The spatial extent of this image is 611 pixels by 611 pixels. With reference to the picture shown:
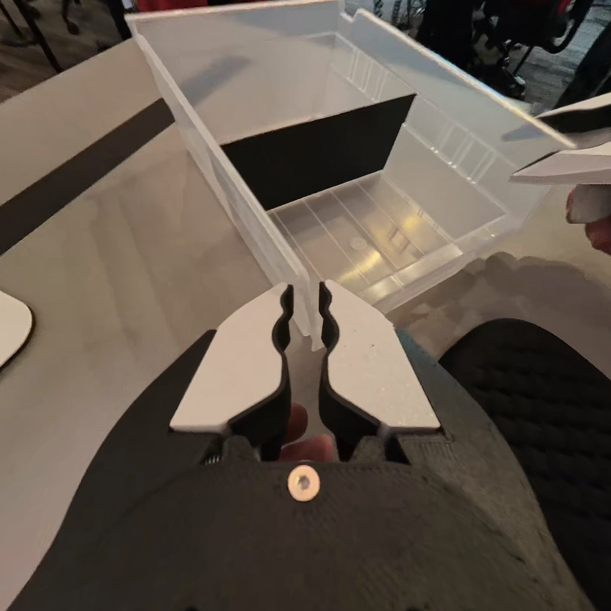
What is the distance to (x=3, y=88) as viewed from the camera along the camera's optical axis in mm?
1536

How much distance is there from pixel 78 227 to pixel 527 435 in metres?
0.388

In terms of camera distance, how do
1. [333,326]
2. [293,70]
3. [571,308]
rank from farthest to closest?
1. [293,70]
2. [571,308]
3. [333,326]

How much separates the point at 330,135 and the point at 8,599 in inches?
13.67

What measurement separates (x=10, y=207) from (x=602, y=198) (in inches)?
19.00

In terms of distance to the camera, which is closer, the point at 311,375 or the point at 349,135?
the point at 311,375

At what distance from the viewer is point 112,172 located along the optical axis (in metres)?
0.267

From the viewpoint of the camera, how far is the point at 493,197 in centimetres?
21.3

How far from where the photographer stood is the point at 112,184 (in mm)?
261

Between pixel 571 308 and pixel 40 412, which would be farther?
pixel 571 308

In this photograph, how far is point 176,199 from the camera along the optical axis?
258 millimetres

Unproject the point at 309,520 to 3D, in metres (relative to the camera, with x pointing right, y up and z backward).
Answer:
(0.001, -0.037, -0.044)

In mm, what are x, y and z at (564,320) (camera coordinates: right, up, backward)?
(230, -13, -228)

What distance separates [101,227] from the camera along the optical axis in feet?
0.771

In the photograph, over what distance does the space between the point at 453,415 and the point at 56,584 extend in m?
0.082

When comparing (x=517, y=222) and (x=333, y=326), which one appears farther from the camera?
(x=517, y=222)

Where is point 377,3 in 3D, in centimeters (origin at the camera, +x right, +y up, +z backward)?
(36.4, 152.6, -129.5)

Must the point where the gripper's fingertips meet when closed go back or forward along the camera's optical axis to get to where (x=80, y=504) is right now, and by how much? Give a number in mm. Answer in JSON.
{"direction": "back", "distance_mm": 93}

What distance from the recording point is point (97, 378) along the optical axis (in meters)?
0.178

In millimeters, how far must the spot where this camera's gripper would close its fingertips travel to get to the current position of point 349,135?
168

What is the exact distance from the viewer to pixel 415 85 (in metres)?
0.234

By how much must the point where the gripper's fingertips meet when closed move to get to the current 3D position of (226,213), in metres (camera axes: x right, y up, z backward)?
(-0.079, 0.081, -0.112)

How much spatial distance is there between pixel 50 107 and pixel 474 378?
1.742ft

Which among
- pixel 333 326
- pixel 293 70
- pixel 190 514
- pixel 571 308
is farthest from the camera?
pixel 293 70

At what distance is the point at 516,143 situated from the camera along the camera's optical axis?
0.188 m

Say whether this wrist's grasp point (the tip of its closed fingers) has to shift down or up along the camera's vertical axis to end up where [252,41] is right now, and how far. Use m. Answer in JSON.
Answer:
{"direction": "up", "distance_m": 0.244}

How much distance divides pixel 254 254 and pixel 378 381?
0.180 m
